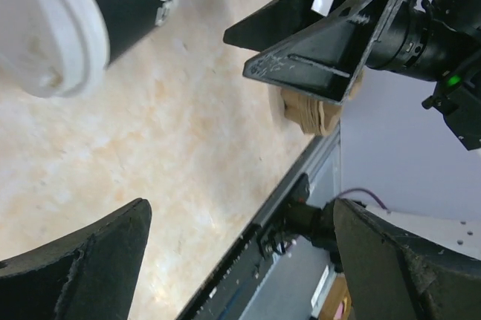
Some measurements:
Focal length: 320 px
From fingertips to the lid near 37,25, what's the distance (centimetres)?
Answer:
13.8
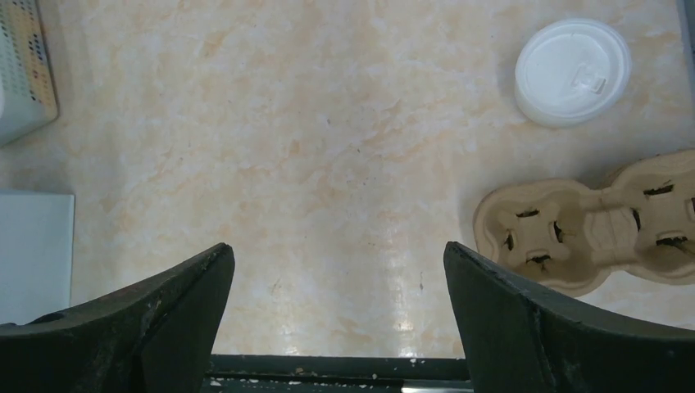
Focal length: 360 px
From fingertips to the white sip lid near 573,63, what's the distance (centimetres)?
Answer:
32.2
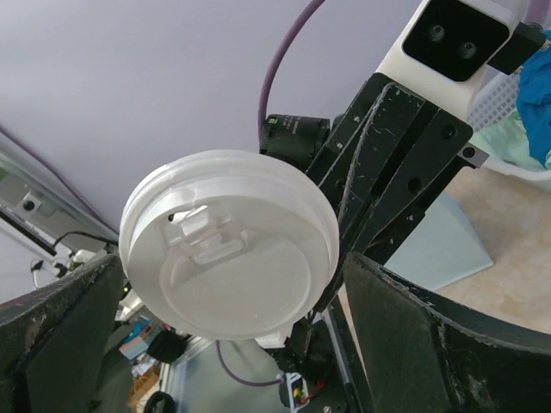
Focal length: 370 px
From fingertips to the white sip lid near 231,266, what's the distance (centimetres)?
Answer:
0.8
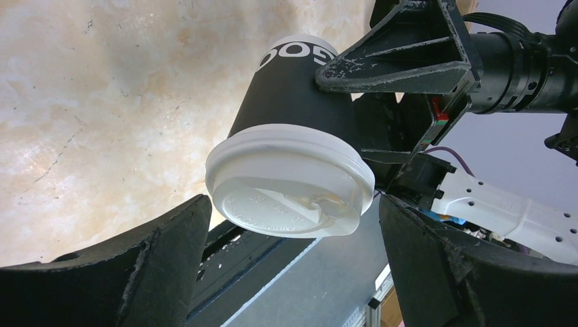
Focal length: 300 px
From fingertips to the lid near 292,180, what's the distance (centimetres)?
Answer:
1.9
